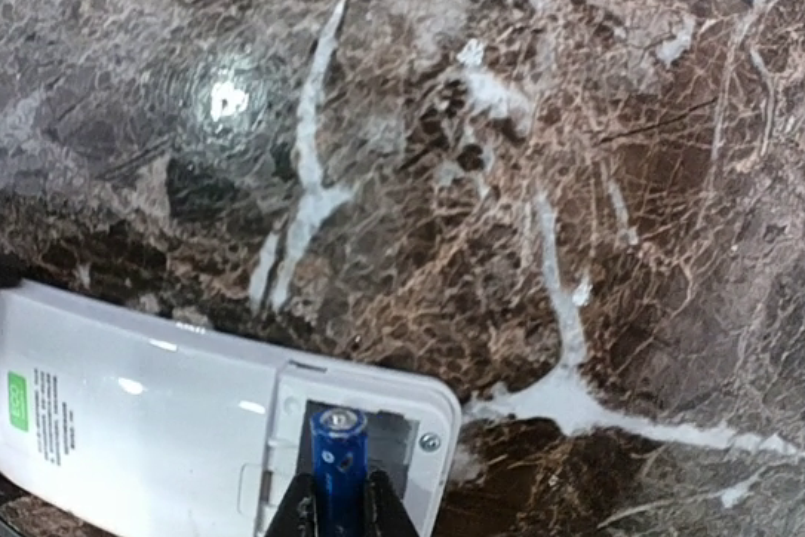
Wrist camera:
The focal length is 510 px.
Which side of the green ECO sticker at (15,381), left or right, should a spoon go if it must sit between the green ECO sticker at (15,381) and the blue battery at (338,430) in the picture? right
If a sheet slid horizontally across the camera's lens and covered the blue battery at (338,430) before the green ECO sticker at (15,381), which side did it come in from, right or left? right
